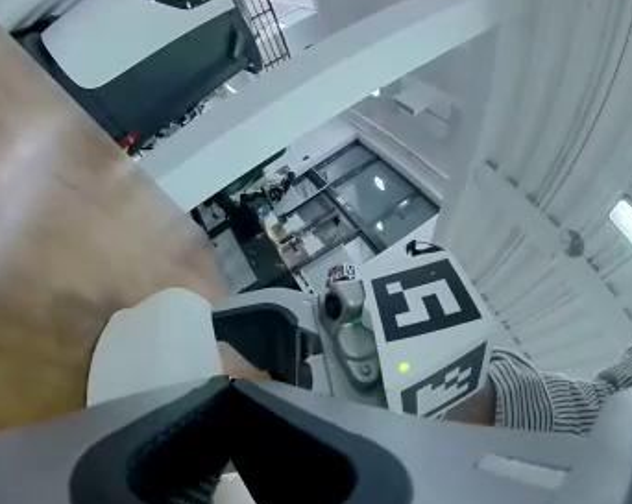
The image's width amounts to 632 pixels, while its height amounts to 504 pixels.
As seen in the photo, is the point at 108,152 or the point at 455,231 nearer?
the point at 108,152

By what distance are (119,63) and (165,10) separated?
0.960 feet

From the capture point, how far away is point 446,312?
144 millimetres

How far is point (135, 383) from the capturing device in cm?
11.5

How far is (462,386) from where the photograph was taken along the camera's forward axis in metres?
0.14

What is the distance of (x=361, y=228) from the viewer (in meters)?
6.57

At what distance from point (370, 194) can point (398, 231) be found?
1189mm

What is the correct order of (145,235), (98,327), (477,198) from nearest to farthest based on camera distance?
1. (98,327)
2. (145,235)
3. (477,198)

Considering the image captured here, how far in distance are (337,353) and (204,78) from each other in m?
1.35

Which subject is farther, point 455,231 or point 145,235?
point 455,231

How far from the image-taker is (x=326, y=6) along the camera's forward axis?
486.7cm

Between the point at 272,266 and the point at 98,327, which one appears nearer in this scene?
the point at 98,327

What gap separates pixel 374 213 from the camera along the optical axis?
6.67 m

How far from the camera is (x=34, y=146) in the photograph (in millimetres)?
156

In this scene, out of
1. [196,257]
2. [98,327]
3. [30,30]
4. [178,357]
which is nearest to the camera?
[178,357]

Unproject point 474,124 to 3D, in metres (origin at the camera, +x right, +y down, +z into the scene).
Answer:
(1.281, -0.961, 2.075)

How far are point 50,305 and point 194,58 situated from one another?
1.28 meters

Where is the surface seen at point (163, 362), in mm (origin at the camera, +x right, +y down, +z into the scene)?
(-75, 59, 123)

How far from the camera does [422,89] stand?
17.895 ft

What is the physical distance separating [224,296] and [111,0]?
121.5cm

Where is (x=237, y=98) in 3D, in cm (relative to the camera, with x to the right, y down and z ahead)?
(-27.9, -60.8, 97.7)

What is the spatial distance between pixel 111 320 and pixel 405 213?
22.221ft

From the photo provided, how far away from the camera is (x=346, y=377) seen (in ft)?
0.51
